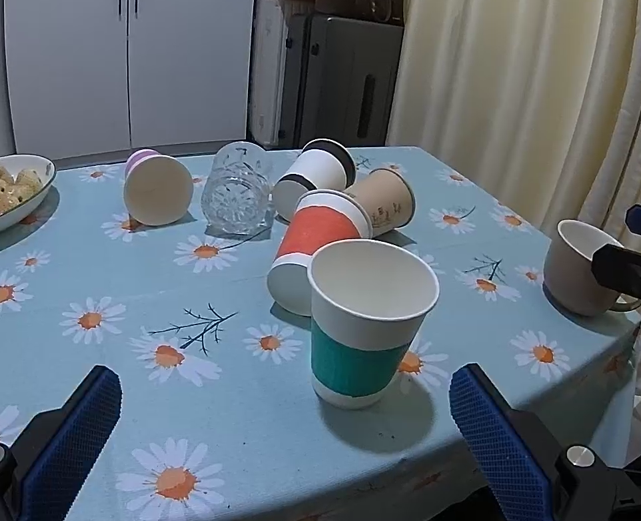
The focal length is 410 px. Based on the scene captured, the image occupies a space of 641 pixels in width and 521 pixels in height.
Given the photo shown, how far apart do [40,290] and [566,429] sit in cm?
57.7

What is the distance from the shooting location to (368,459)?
9.01 inches

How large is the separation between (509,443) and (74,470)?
99 millimetres

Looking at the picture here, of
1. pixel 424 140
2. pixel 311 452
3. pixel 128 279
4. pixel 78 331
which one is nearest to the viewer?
pixel 311 452

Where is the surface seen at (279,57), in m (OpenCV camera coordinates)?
(-0.144, -0.764, 1.412)

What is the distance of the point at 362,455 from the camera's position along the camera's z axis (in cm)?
23.1

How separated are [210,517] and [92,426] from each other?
13.6 cm

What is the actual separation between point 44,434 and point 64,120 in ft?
5.56

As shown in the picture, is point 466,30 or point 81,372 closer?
point 81,372

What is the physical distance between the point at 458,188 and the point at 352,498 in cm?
49.5

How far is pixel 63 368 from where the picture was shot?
24.3 centimetres

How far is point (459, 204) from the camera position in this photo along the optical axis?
1.820ft

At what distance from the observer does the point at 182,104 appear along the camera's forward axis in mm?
1537

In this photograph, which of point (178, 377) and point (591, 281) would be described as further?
point (591, 281)

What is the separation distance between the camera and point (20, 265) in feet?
1.06

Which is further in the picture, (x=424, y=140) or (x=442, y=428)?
(x=424, y=140)

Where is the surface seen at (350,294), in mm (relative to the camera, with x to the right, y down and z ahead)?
(19, 22, 259)

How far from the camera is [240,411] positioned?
247mm

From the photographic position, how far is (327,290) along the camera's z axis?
0.806ft

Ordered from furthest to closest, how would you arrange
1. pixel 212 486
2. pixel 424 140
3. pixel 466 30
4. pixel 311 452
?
pixel 424 140, pixel 466 30, pixel 311 452, pixel 212 486

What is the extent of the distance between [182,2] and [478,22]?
1076mm

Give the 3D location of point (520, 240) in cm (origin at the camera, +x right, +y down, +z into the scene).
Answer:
(26.3, -2.6, 49.4)

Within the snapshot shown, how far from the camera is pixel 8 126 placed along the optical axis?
1232 mm
